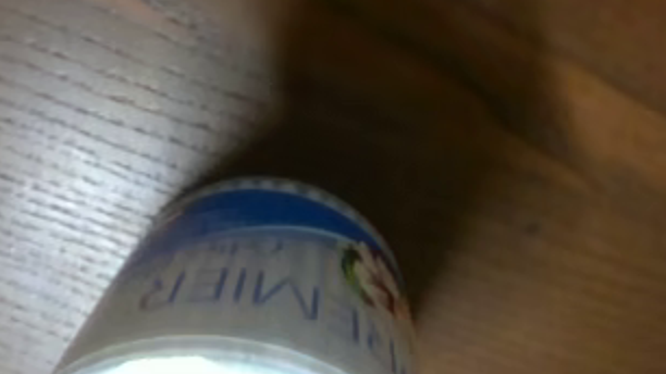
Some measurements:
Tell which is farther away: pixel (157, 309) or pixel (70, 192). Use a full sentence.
Comparing how far pixel (157, 309) and pixel (70, 192) are from the camera, the farther is pixel (70, 192).
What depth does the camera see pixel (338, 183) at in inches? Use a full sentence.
Seen from the camera, pixel (338, 183) lies at a depth of 6.9 inches.
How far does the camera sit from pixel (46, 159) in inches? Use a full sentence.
Seen from the camera, pixel (46, 159) lies at a depth of 6.9 inches.
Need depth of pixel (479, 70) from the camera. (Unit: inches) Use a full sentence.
From the lens, pixel (479, 70) is about 6.5 inches away.
